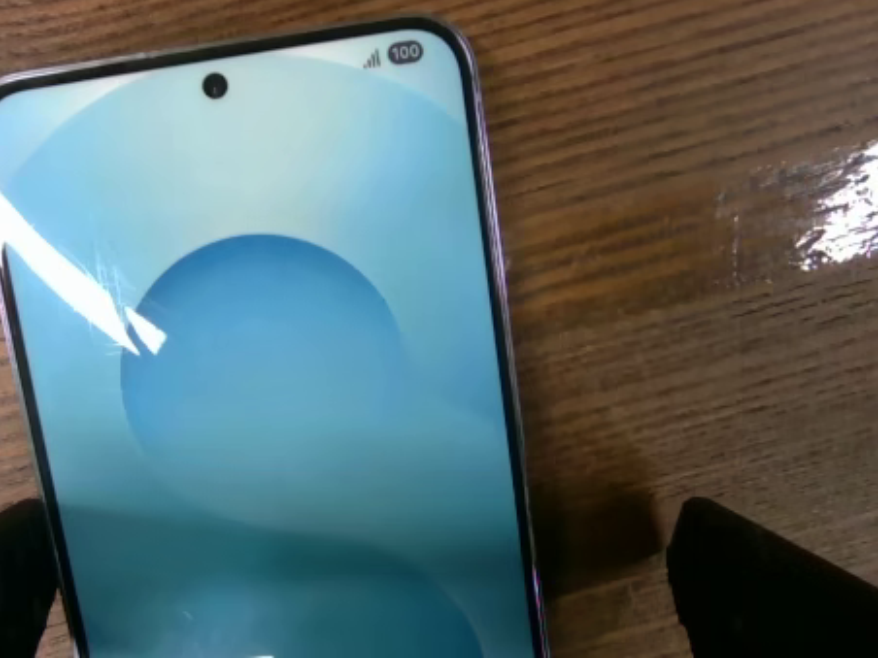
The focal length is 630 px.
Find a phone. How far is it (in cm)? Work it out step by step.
Location: (237, 191)
Endpoints: (21, 399), (508, 331)
Size in pixels = √((508 − 21)² + (399 − 331)²) = 492 px
Physical size ≈ 7.3 cm
Depth = focal length × physical size ÷ size in pixels = 630 × 7.3 ÷ 492 = 9.3 cm
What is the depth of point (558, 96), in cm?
9.5
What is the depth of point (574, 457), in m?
0.10
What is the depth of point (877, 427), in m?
0.10
